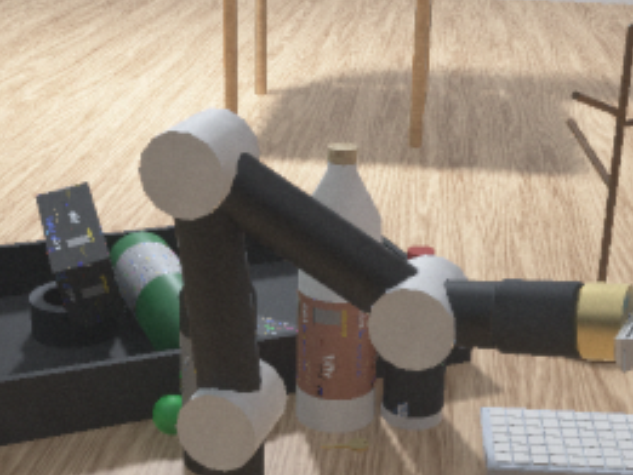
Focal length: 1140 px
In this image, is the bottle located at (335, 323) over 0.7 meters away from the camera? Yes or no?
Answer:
Yes
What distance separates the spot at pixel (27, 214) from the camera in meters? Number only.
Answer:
1.88
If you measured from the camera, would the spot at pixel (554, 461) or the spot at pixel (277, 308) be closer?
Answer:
spot at pixel (554, 461)
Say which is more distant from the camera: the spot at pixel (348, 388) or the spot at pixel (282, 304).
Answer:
spot at pixel (282, 304)
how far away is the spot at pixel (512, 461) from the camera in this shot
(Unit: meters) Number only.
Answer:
1.16
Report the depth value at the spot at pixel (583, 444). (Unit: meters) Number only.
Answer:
1.19
